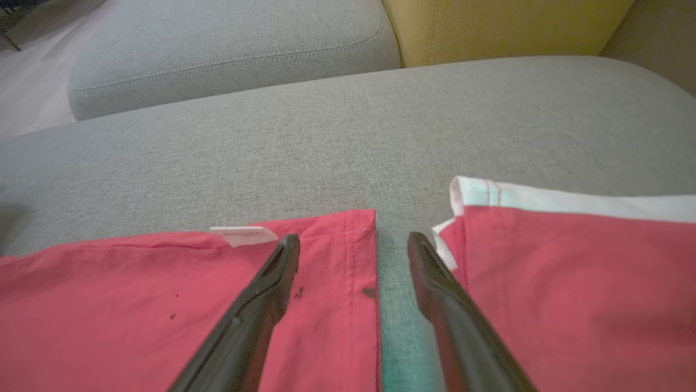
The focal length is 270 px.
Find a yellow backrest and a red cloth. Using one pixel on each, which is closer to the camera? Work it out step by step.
Yellow backrest: at (450, 30), depth ≈ 36.2 cm
Red cloth: at (580, 278), depth ≈ 10.2 cm
Comparison: 10.2 < 36.2
Answer: red cloth
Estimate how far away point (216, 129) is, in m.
0.23
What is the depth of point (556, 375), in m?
0.09
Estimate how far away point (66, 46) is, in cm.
130.3
